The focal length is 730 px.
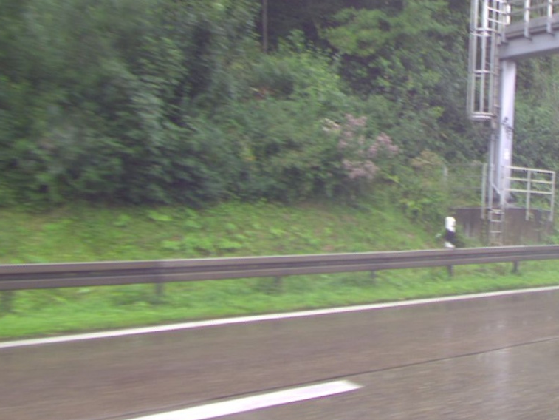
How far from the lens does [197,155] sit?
17.0m

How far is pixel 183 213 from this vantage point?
51.5 feet

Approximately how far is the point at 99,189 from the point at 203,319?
6.09m

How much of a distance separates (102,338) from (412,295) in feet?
18.3

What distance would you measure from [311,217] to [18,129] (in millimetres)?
6412

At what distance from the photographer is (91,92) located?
15.9m

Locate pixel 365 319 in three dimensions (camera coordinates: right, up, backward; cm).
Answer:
(115, -138, -955)

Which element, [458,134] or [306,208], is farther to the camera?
[458,134]

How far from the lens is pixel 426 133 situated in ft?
70.3

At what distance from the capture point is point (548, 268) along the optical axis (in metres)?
15.8

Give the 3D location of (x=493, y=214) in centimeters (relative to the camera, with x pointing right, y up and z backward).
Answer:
(577, -13, -1921)

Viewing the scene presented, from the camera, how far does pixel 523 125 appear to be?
23.3 m

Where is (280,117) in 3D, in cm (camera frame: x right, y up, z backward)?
(6, 212, -1767)

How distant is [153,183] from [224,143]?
96.7 inches

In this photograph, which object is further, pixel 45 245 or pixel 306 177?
pixel 306 177

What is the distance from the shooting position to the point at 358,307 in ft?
36.1

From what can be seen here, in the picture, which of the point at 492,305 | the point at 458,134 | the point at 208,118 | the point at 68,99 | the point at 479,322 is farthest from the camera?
the point at 458,134

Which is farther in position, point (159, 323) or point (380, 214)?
point (380, 214)

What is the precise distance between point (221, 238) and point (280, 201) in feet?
7.90

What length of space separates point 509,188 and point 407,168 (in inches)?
122

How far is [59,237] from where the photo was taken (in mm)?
13818

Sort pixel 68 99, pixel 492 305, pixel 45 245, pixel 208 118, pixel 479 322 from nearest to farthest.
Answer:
pixel 479 322, pixel 492 305, pixel 45 245, pixel 68 99, pixel 208 118

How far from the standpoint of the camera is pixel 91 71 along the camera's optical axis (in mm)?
14800
